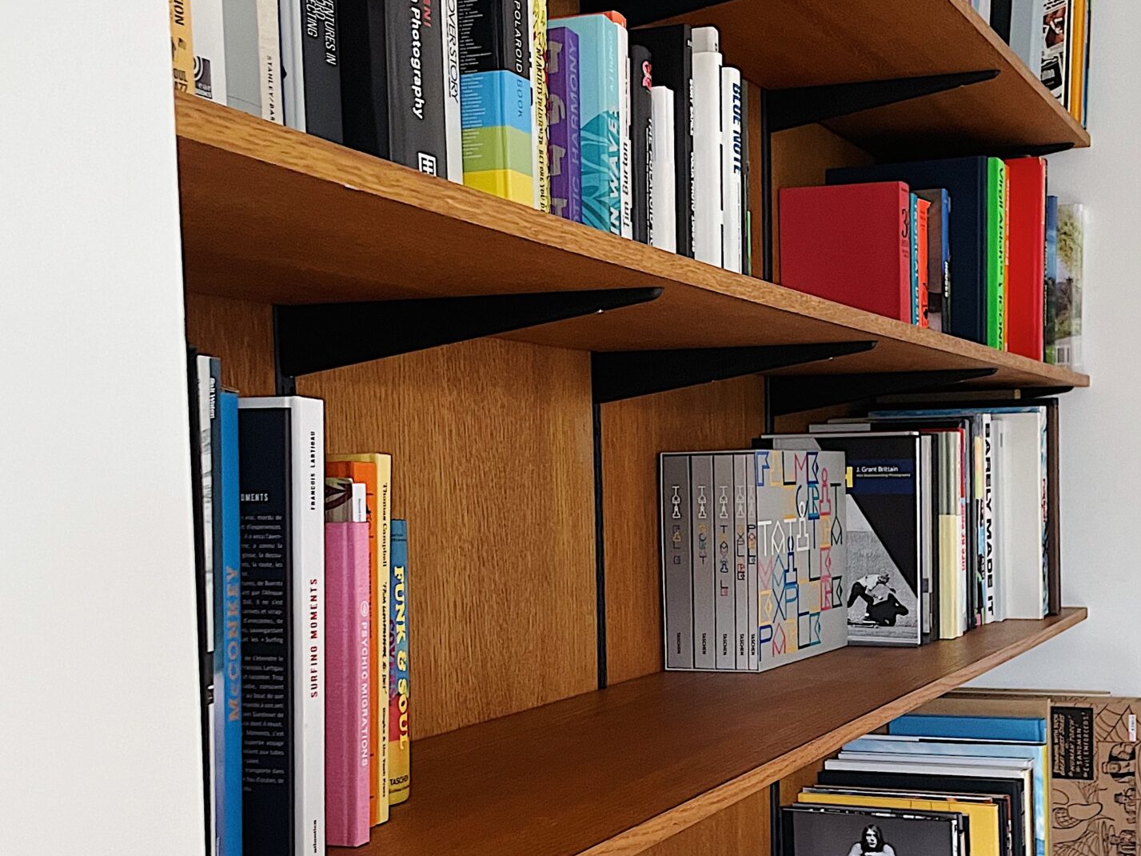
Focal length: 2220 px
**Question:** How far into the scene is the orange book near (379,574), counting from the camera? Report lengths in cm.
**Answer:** About 137.3 cm

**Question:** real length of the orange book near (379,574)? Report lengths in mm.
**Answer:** About 228 mm

